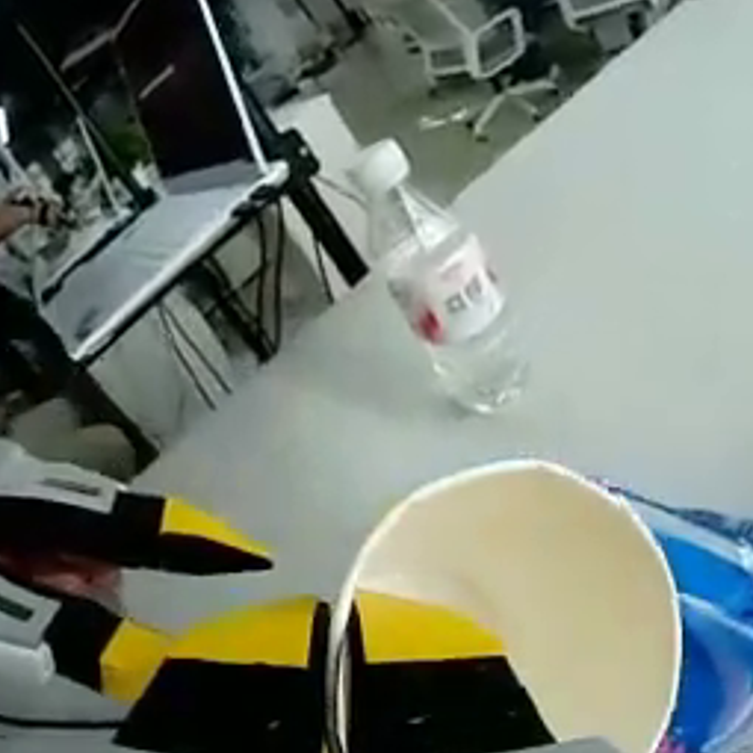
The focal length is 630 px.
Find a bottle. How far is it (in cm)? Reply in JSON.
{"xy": [444, 287], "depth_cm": 33.0}
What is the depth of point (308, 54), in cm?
497.6
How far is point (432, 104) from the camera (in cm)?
393.3
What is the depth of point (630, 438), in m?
0.30
